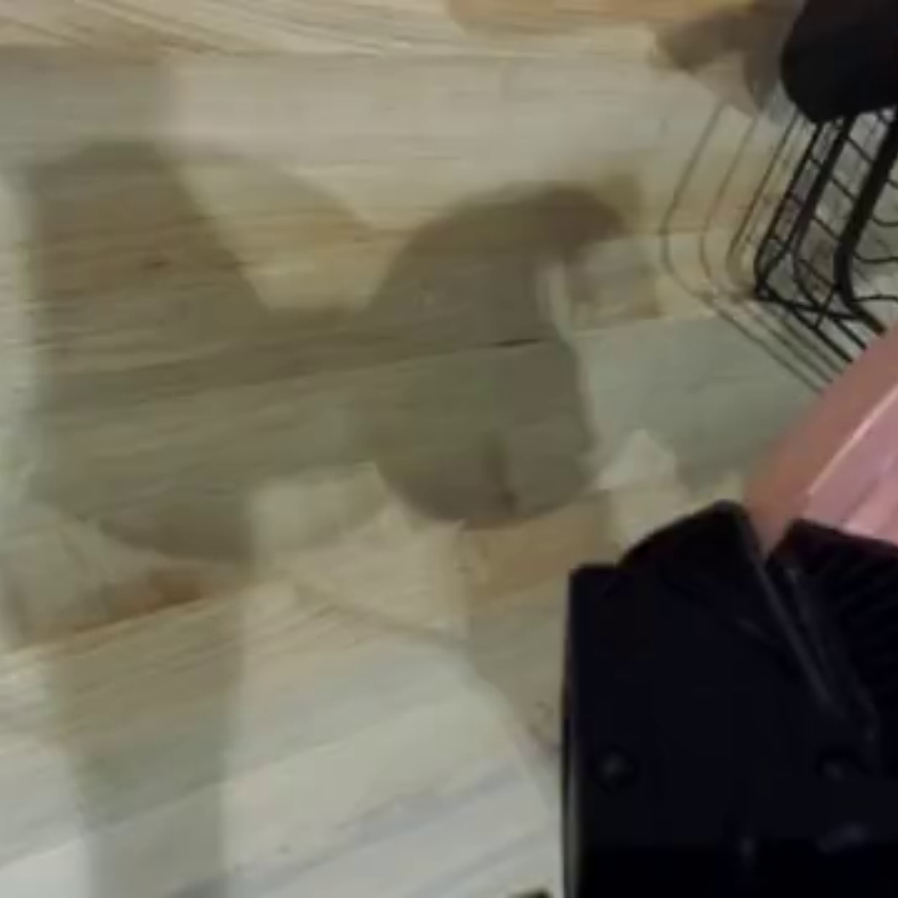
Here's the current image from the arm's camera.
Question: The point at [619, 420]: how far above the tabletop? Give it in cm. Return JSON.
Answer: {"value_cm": 0.0}

